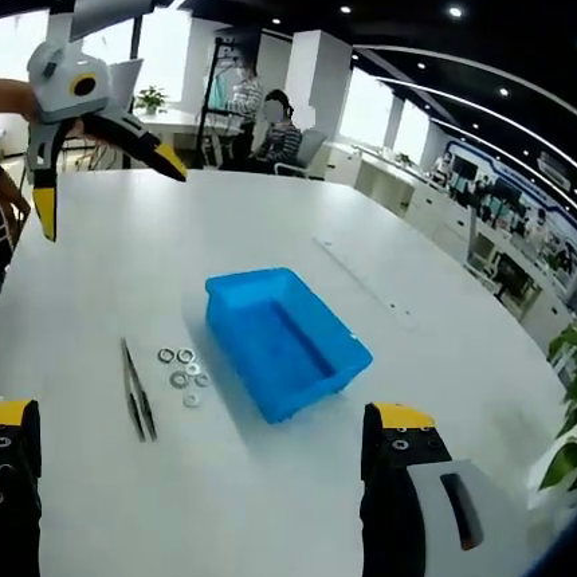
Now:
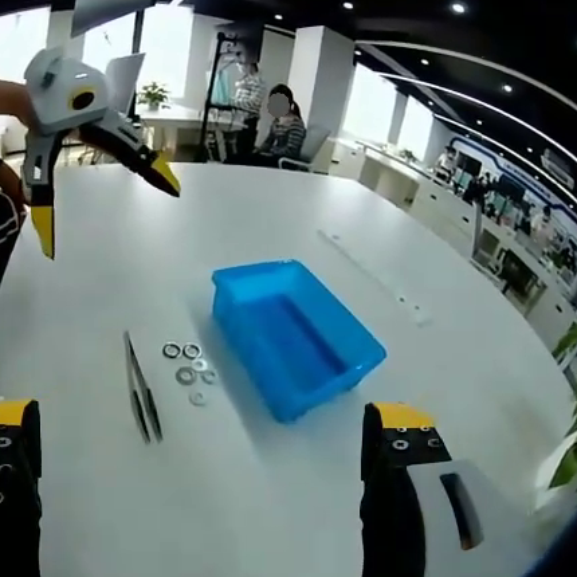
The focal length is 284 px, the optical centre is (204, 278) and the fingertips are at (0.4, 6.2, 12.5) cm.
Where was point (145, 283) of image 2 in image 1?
[141, 290]
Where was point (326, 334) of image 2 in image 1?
[315, 339]
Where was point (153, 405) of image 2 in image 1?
[148, 407]
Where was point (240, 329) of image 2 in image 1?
[232, 334]
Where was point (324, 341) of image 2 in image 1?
[313, 346]
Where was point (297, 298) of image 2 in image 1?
[287, 304]
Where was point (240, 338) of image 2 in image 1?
[232, 343]
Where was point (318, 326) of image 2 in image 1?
[308, 332]
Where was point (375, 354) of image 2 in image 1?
[361, 359]
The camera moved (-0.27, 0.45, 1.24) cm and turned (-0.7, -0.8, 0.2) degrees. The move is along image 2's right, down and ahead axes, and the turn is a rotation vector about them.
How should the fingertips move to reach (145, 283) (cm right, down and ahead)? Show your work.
Same point in image 1: (141, 290)
Lens distortion: small
Corrected for the turn = (141, 290) rotated by (0.7, 0.8, -0.2) degrees = (145, 287)
Parallax in y = 287 - 283 = 4 px, too small to triangulate
Depth ≈ 34.9 cm
Right of the camera ≈ -7.4 cm
Down from the camera ≈ 0.7 cm
From the fingertips = (right, down, depth) - fingertips = (-7.4, 0.7, 34.9) - (0.4, 6.2, 12.5) = (-7.8, -5.5, 22.4) cm
If I closed now, would that point be between the fingertips? no
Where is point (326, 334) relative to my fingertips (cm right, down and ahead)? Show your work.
Same point in image 1: (315, 339)
Lens distortion: small
Corrected for the turn = (315, 339) rotated by (0.7, 0.8, -0.2) degrees = (320, 335)
Parallax in x = 320 - 326 = -6 px, too small to triangulate
Depth ≈ 30.1 cm
Right of the camera ≈ 14.1 cm
Down from the camera ≈ 6.5 cm
From the fingertips = (right, down, depth) - fingertips = (14.1, 6.5, 30.1) - (0.4, 6.2, 12.5) = (13.7, 0.3, 17.6) cm
If I closed now, would that point be between the fingertips? no
